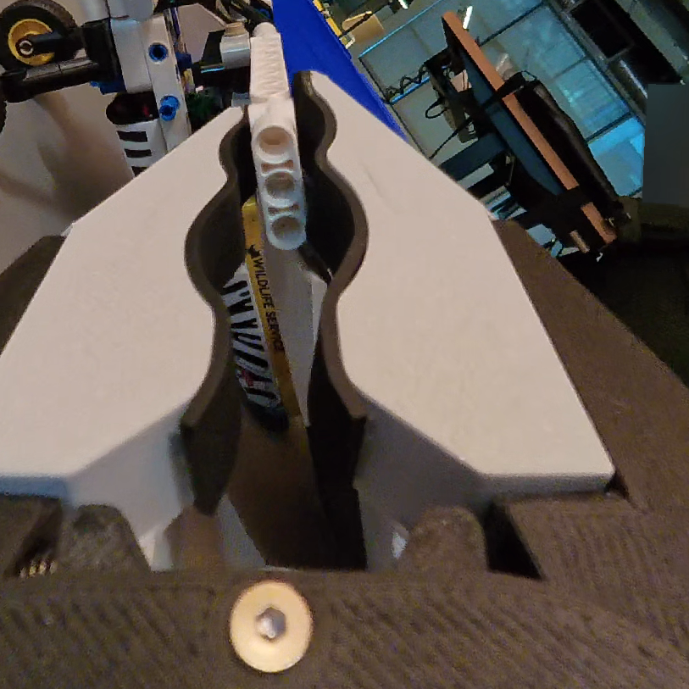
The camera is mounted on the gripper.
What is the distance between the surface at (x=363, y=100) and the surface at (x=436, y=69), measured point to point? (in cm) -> About 163.9 cm apart.
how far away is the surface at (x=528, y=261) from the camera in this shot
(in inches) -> Roughly 3.6 in.
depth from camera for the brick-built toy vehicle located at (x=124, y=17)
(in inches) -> Its depth is about 6.7 in.
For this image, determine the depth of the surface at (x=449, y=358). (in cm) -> 8.1 cm from the camera.
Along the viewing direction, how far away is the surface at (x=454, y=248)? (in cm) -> Maybe 9.3 cm.
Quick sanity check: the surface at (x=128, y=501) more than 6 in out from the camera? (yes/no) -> No
